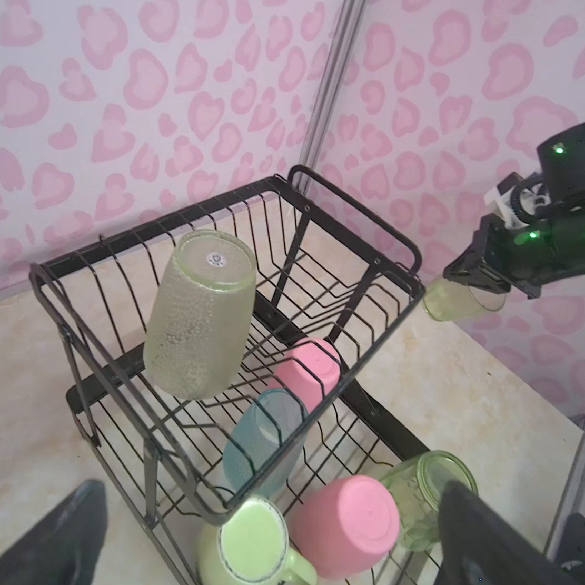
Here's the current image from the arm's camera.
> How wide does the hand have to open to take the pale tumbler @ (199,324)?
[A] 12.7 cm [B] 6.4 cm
[B] 6.4 cm
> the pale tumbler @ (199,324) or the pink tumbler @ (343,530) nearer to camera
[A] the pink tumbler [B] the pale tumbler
[B] the pale tumbler
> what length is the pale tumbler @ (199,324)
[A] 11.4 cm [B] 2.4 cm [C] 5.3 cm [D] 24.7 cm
[A] 11.4 cm
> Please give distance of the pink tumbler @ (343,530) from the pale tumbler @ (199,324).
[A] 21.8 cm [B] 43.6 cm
[A] 21.8 cm
